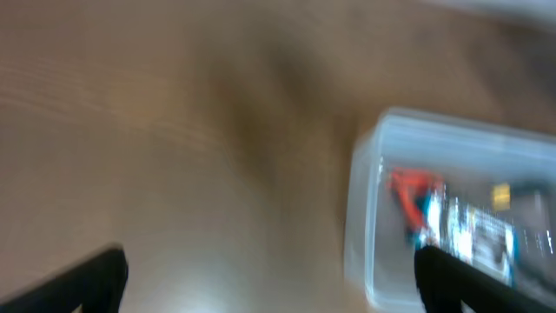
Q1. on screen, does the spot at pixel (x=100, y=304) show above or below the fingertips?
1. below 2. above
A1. 1.

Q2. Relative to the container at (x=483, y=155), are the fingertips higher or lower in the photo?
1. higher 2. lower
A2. 2.

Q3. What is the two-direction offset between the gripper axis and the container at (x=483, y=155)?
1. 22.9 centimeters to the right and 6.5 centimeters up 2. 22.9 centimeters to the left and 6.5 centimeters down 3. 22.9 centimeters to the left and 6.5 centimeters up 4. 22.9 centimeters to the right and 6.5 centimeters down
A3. 4.

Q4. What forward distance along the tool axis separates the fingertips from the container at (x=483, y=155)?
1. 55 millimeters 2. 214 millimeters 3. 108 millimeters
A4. 2.

